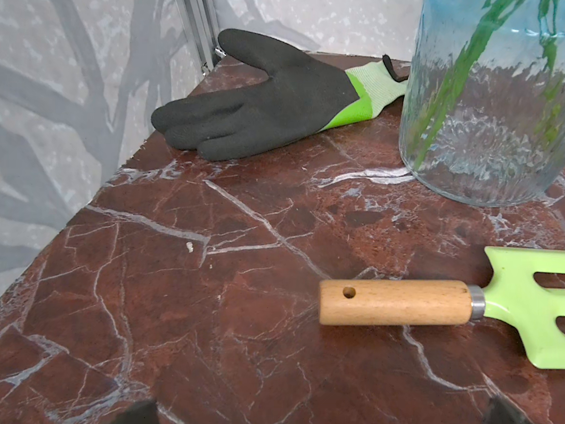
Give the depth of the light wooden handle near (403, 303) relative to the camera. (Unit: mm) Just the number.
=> 159
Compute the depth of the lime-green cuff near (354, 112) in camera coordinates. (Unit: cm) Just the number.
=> 29.4
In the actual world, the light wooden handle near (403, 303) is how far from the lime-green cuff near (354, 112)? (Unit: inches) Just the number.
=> 7.3
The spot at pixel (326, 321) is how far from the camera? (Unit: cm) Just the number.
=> 16.5
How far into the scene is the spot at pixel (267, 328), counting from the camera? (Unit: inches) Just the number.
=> 7.3
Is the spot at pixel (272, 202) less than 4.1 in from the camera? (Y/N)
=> N.
